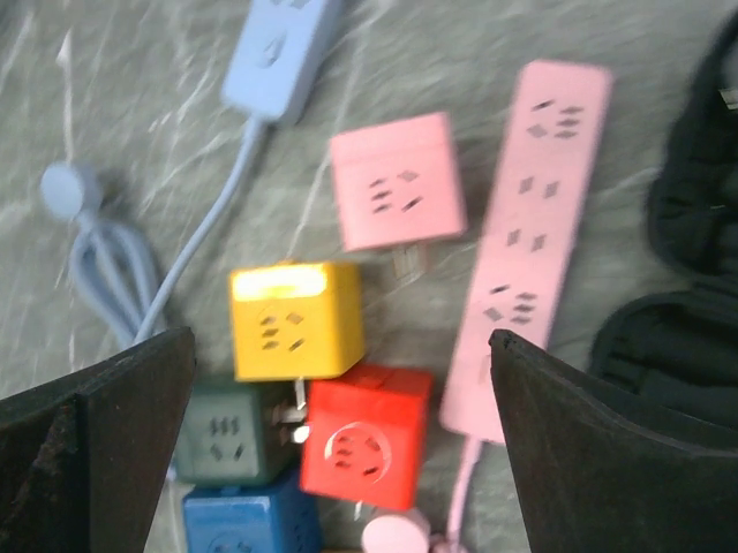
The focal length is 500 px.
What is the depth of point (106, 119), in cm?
34.8
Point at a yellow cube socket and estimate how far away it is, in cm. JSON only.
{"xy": [298, 319], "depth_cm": 25.8}
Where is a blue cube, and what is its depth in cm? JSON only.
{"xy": [240, 519], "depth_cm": 26.8}
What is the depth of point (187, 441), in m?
0.276
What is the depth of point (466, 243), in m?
0.296
